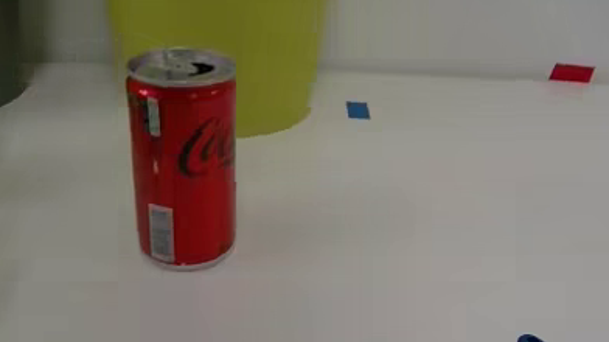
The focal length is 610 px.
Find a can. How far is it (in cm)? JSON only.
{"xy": [182, 117], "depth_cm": 27.6}
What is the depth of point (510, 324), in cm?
30.0
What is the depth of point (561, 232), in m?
0.38
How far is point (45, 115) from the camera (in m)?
0.49
